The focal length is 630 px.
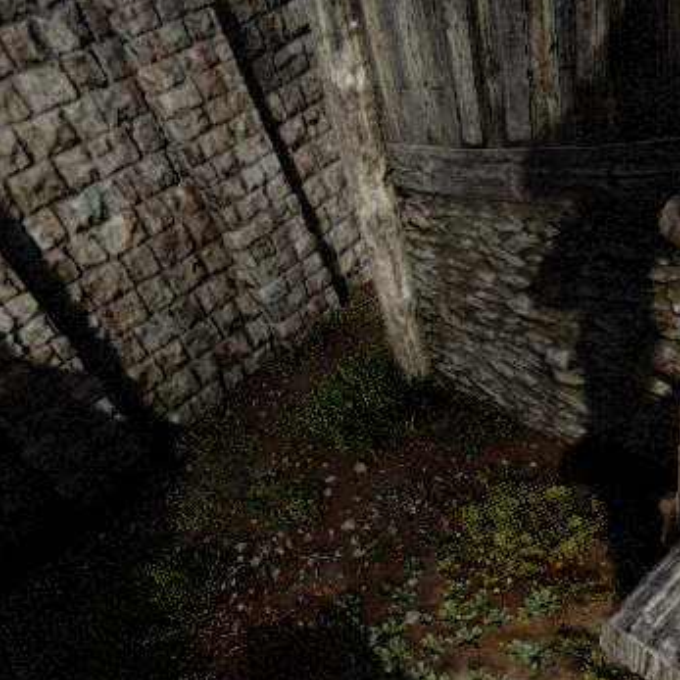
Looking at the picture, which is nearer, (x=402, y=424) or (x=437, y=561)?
(x=437, y=561)

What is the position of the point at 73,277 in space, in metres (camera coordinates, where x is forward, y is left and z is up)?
(8.73, 3.60, 0.79)

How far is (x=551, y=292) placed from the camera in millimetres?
5304

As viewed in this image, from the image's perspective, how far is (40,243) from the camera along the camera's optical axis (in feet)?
27.6

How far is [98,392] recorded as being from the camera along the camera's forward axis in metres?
8.62

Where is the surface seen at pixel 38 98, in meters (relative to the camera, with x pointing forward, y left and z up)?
(8.33, 3.73, 2.90)

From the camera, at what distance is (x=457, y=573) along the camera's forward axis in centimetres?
526

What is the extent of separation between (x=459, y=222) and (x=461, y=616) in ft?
11.4

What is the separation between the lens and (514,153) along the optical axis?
4.92m

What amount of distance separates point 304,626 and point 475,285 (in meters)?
3.61

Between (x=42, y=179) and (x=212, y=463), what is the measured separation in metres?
4.25

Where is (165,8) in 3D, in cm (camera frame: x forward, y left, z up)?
(891, 226, 420)

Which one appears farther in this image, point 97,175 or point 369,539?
point 97,175

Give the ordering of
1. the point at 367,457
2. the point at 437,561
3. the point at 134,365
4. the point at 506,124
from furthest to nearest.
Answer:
the point at 134,365
the point at 367,457
the point at 437,561
the point at 506,124

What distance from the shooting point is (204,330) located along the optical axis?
398 inches

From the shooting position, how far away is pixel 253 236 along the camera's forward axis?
10.1m

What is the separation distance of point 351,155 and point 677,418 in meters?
3.84

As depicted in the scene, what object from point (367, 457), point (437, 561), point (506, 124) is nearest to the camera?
point (506, 124)

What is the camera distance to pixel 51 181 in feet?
27.8

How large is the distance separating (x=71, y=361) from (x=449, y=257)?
204 inches

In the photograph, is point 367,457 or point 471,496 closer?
point 471,496

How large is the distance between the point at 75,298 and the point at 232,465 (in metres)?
3.15

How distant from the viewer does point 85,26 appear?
8.64 meters
